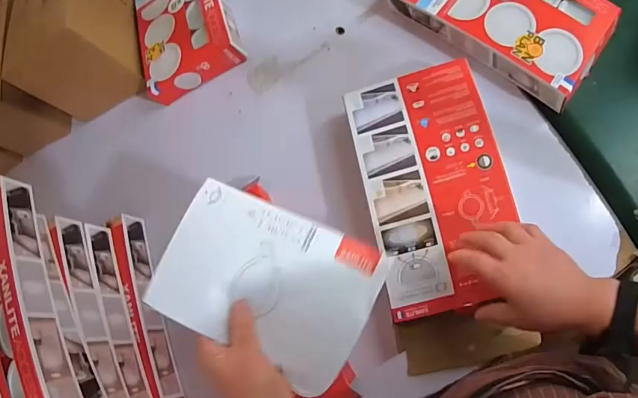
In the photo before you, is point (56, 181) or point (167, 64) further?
point (56, 181)

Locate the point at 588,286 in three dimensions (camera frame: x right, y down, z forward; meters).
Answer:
(0.241, 0.081, 0.358)

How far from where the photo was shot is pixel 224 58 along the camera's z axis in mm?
755

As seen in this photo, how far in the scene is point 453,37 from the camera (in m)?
0.631

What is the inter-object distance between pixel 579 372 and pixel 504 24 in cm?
46.4

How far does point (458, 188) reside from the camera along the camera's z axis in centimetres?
55.6

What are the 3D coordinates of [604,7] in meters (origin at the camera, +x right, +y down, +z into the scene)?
(0.411, -0.274, 0.529)

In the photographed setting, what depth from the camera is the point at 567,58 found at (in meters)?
0.535

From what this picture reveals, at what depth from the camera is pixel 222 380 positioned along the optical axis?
0.392 meters

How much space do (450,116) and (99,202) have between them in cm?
69.5

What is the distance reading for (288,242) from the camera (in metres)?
0.437

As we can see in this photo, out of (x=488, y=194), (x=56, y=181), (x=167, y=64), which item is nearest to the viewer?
(x=488, y=194)

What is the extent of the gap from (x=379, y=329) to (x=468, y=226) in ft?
0.607

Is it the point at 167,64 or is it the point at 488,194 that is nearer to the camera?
the point at 488,194

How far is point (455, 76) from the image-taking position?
0.583 metres

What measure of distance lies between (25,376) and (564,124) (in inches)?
30.38

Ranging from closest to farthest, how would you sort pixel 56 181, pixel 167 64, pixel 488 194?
1. pixel 488 194
2. pixel 167 64
3. pixel 56 181

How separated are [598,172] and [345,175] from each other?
1.190ft

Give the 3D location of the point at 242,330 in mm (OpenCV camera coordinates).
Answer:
(-70, 119, 402)

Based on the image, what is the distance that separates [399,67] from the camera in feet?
2.245

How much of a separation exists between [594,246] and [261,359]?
453 mm

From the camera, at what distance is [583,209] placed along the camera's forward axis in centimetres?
55.4
